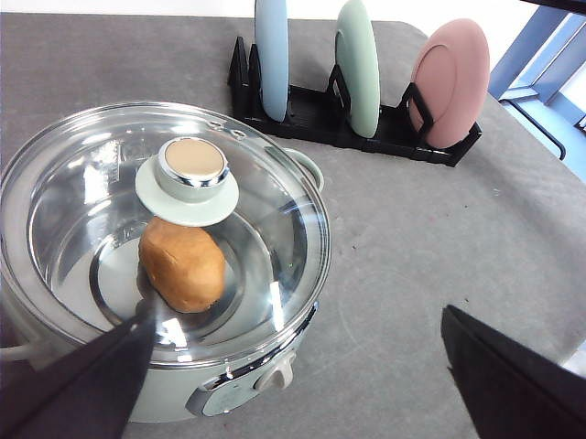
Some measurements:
Which one is farther, camera-wise: the surface at column 525, row 252 or the surface at column 31, row 396? Reply in plain English.
Answer: The surface at column 525, row 252 is further away.
Say the depth of the surface at column 379, row 234. Reply in plain English.
Answer: The camera is 58.6 cm from the surface at column 379, row 234.
How far is the surface at column 230, row 155 from me, looking through this camera? Reply in plain English.
Answer: Close to 39.5 cm.
Distance of the surface at column 172, row 78 from the lens? Reply in plain English.
Answer: It's 64.6 cm away.
Would the surface at column 373, row 123 be more than 96 cm from the camera in this shot? Answer yes or no.
Answer: no
